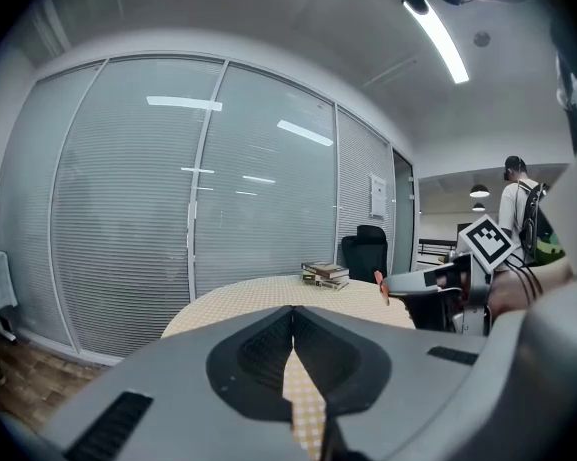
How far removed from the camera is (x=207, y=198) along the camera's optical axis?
81.2 cm

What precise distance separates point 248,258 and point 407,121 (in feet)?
12.039

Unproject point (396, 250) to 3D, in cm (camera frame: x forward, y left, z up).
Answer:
(208.5, -170.6, -31.0)

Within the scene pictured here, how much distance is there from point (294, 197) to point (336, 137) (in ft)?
2.547

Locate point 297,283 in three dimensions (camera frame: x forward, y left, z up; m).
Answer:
(0.792, -0.049, -0.289)

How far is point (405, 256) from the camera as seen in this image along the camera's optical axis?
2.191 meters

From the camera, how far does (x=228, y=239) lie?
87.5 cm

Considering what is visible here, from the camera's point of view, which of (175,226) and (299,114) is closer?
(175,226)

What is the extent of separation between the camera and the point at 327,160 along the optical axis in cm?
122.0

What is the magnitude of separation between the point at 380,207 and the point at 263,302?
1.643 m

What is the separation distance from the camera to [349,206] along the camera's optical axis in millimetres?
1344

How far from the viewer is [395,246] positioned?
2.090 meters

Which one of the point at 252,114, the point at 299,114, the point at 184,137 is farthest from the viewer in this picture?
the point at 299,114

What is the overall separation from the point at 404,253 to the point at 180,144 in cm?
311.7

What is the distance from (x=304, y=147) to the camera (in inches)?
43.65

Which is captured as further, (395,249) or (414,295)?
(395,249)

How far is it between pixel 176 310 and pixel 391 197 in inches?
96.21

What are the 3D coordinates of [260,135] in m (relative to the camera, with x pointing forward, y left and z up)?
(0.943, 0.192, 0.663)

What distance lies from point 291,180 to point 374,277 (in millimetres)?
1101

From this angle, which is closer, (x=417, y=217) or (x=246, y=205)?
(x=246, y=205)

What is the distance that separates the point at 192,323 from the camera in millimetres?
362

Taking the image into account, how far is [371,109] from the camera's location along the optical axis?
1587mm

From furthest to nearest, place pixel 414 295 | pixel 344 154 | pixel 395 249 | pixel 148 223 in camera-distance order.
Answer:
1. pixel 395 249
2. pixel 344 154
3. pixel 148 223
4. pixel 414 295
